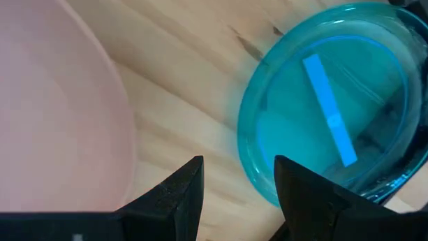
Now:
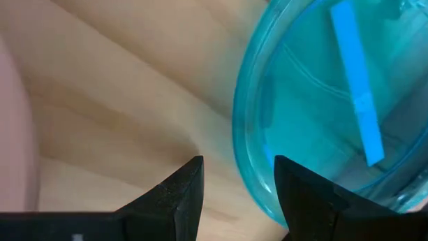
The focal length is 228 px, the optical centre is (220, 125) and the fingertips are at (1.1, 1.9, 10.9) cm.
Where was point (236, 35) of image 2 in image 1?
[239, 80]
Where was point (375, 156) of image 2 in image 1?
[349, 158]
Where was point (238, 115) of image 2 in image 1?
[241, 127]
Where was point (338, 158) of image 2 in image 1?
[320, 158]
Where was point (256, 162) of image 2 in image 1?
[255, 159]
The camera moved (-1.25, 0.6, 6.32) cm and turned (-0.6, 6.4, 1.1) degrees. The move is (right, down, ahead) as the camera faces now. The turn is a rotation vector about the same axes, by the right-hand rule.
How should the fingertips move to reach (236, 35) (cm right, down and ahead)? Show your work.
Same point in image 1: (239, 80)
Lens distortion: small
Without the rotation = (239, 80) rotated by (0.6, -6.4, -1.1) degrees = (213, 78)
Disparity in y = 78 - 35 = 43 px
Pixels from centre = 78 - 125 = -47 px
Depth = (focal length * move down - pixels from centre * move ahead) / disparity = (228 * 0.6 - (-47) * 6.32) / 43 = (136.8 - (-297.04)) / 43 = 433.84 / 43 = 10.1 cm
Right of the camera = (x - centre x) * depth / focal length = (236 - 220) * 10.1 / 228 = 0.7 cm
Down from the camera = (y - centre y) * depth / focal length = (35 - 125) * 10.1 / 228 = -4.0 cm
From the fingertips = (right, down, depth) - fingertips = (0.7, -4.0, 10.1) - (1.1, 1.9, 10.9) = (-0.4, -5.9, -0.8) cm
Would the fingertips close on that exact spot? no
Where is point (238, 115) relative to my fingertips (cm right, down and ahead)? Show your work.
Same point in image 1: (241, 127)
Lens distortion: small
Without the rotation = (241, 127) rotated by (0.6, -6.4, -1.1) degrees = (215, 124)
Disparity in x = 215 - 238 = -23 px
Pixels from centre = 215 - 220 = -5 px
Depth = (focal length * move right - pixels from centre * move ahead) / disparity = (228 * (-1.25) - (-5) * 6.32) / (-23) = (-285 - (-31.6)) / (-23) = -253.4 / (-23) = 11.0 cm
Right of the camera = (x - centre x) * depth / focal length = (238 - 220) * 11.0 / 228 = 0.9 cm
Down from the camera = (y - centre y) * depth / focal length = (115 - 125) * 11.0 / 228 = -0.5 cm
From the fingertips = (right, down, depth) - fingertips = (0.9, -0.5, 11.0) - (1.1, 1.9, 10.9) = (-0.2, -2.4, 0.1) cm
Would the fingertips close on that exact spot? no
